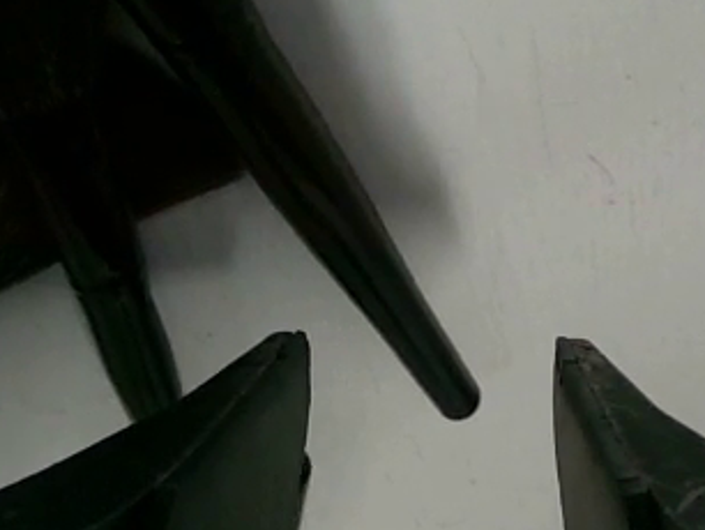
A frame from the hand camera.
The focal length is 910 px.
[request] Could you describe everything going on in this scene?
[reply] A dark, slender rod with a rounded tip slants down from the upper left over a pale, lightly scuffed surface. Another dark, narrow piece and a larger dark shape sit at the left, with soft shadows nearby. Two dark gripper fingers reach in from the bottom corners, one on either side of the rod's tip.
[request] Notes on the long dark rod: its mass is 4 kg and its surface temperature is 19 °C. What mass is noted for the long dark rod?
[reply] 4 kg
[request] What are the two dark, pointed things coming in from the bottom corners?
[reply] They look like the fingers of the gripper that the camera is mounted on.
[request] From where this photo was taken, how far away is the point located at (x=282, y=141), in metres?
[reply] 0.142
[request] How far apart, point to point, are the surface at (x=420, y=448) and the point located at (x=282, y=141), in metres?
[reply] 0.106
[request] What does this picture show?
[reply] It shows a gripper's open fingers near the rounded end of a long, dark rod above a pale surface.
